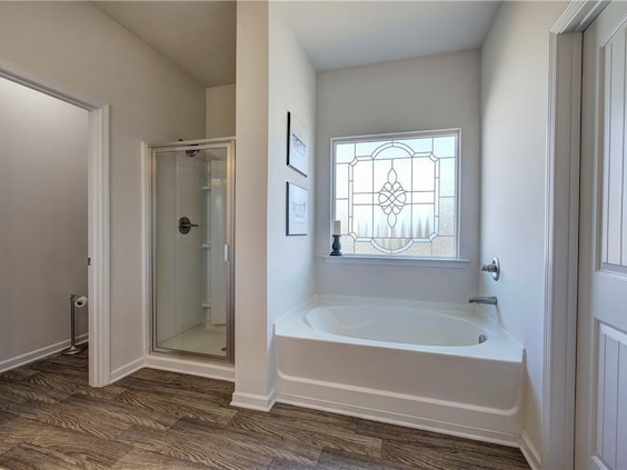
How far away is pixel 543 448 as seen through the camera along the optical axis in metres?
1.36

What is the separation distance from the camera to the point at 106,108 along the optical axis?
6.88 ft

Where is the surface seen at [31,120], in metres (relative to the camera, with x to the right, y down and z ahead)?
(-2.37, -0.96, 2.46)

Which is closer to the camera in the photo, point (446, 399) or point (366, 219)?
point (446, 399)

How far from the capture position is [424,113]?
8.66 ft

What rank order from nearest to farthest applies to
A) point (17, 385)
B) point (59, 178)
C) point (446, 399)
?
point (446, 399), point (17, 385), point (59, 178)

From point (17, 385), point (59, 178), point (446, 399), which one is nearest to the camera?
point (446, 399)

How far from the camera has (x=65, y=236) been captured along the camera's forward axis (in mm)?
2755

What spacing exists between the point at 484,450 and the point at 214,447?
137 centimetres

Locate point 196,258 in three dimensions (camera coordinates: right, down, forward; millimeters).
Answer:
(-1100, 219, 2784)

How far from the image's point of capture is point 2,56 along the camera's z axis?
156 cm

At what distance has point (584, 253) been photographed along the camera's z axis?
1276 mm

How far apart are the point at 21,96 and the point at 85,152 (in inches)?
24.0

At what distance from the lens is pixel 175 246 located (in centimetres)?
271

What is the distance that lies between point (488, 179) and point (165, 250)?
270 centimetres

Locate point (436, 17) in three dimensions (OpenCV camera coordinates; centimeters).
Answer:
(86, -153, 213)

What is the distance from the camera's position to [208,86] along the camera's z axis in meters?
3.22

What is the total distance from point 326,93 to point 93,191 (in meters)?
2.11

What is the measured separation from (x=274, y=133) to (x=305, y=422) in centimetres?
176

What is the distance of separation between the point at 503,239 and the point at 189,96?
9.97 ft

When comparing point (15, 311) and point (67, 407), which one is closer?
point (67, 407)

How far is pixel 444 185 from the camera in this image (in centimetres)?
264

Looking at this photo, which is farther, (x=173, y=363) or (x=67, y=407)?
(x=173, y=363)
